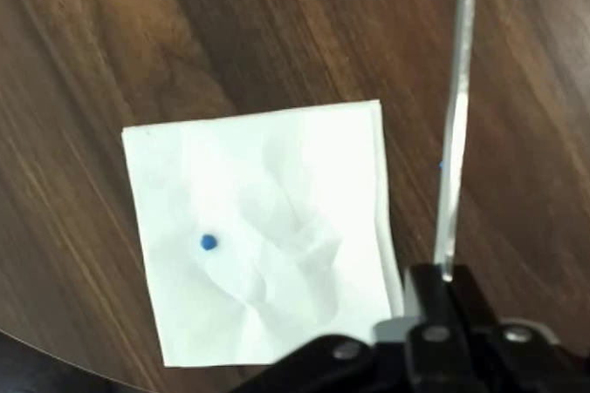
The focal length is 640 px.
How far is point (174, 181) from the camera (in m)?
0.302
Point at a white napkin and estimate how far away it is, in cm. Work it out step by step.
Pixel: (264, 182)
Edges: (143, 251), (388, 224)
Size in pixels = sqrt((388 - 143)**2 + (251 - 224)**2) = 246 px
True size ~ 12.0 cm
Distance from the camera = focal length * true size / size in pixels = 640 * 12.0 / 246 = 31.2 cm
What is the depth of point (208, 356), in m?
0.319
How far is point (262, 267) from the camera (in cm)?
30.2
